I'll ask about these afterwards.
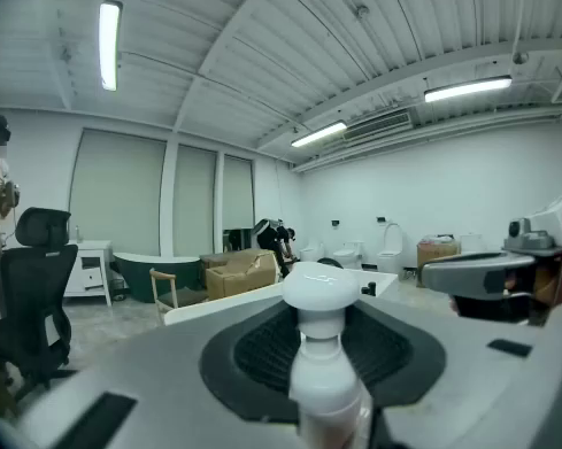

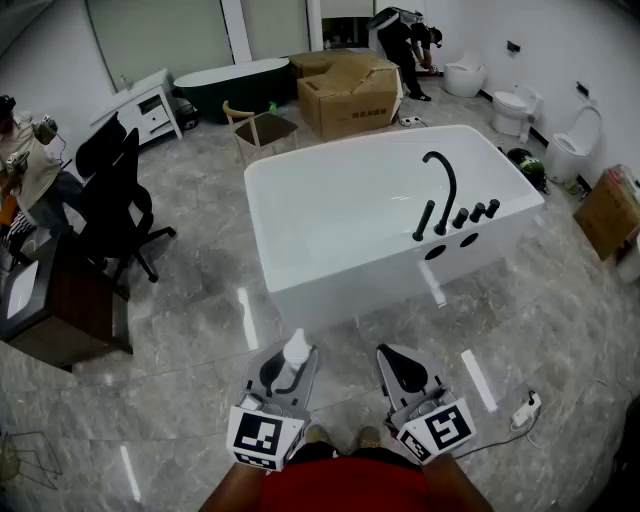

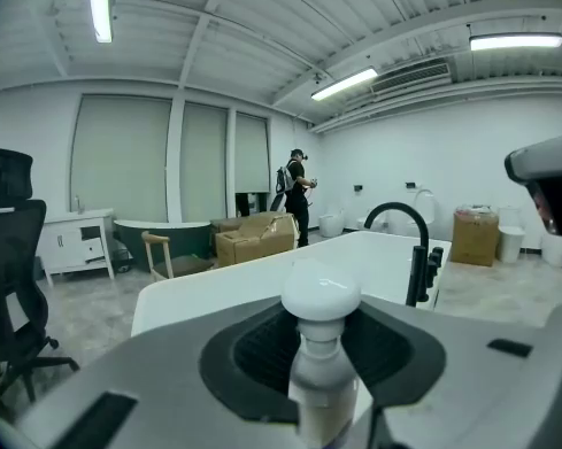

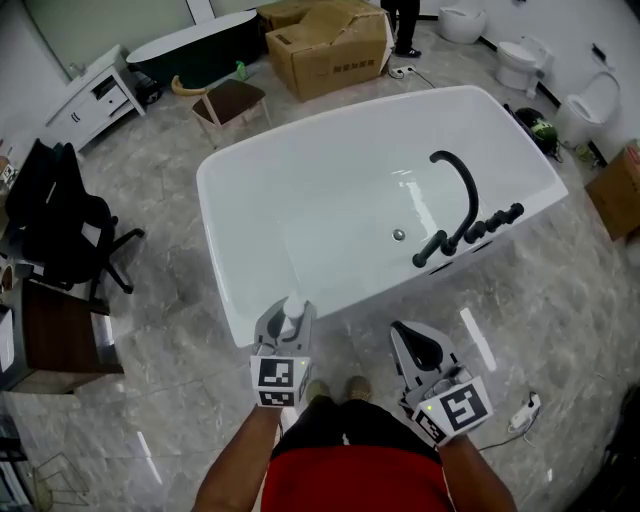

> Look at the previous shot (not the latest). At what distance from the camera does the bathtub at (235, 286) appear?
~2.4 feet.
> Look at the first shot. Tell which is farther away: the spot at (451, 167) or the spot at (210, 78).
The spot at (451, 167).
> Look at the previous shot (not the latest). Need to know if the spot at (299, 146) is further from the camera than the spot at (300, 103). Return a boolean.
True
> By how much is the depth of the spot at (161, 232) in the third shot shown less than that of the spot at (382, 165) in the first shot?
3.5 feet.
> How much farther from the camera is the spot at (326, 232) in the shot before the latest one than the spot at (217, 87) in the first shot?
4.9 feet.
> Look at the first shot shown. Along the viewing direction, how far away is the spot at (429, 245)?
~6.1 feet.
